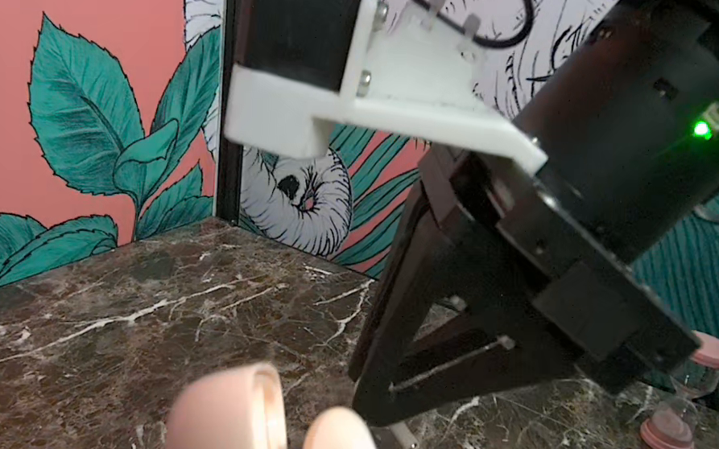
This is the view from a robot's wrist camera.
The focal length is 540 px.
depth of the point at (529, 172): 0.151 meters
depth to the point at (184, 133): 0.825 meters
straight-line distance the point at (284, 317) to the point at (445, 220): 0.480 meters
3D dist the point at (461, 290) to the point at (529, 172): 0.038 meters
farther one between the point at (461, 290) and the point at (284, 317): The point at (284, 317)
